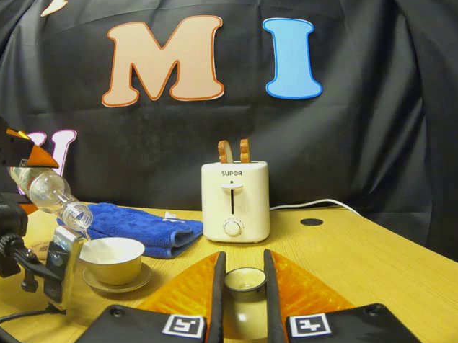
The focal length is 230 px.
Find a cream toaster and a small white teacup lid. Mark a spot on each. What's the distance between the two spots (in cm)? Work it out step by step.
Cream toaster: pixel (235, 201), depth ≈ 41.0 cm
Small white teacup lid: pixel (244, 279), depth ≈ 11.8 cm
Offset across the image ≈ 2.5 cm
Depth offset = 41.0 − 11.8 = 29.2 cm
Distance = √(offset across the image² + depth offset²) = √(2.5² + 29.2²) = 29.3 cm
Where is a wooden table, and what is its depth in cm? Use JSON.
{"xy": [377, 271], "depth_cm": 24.8}
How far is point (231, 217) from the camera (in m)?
0.411
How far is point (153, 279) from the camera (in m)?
0.265
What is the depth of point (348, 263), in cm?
29.2
